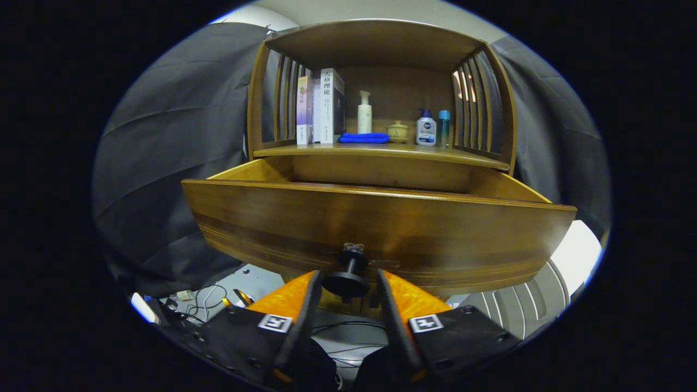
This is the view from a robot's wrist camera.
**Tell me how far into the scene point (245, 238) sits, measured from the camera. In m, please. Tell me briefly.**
Relative to the camera, point (245, 238) sits at a depth of 0.190 meters.

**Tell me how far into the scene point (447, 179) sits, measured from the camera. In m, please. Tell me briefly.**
Relative to the camera, point (447, 179) sits at a depth of 0.402 meters.

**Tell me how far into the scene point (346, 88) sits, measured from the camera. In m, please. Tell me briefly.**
Relative to the camera, point (346, 88) sits at a depth of 0.532 meters.

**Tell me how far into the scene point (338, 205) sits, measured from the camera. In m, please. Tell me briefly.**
Relative to the camera, point (338, 205) sits at a depth of 0.139 meters.

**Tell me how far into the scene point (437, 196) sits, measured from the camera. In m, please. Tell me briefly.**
Relative to the camera, point (437, 196) sits at a depth of 0.119 meters.

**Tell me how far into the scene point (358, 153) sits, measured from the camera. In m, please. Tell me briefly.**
Relative to the camera, point (358, 153) sits at a depth of 0.292 meters.

